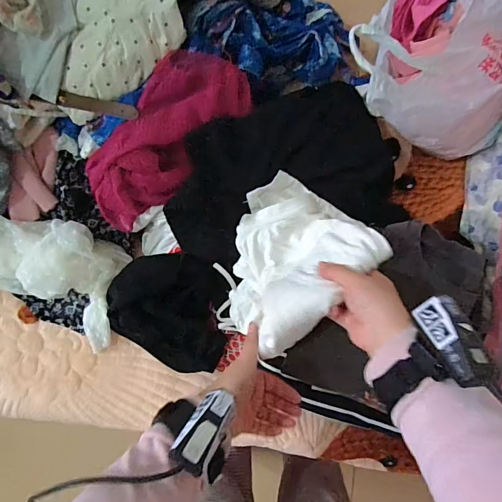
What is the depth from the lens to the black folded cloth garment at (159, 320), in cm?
58.2
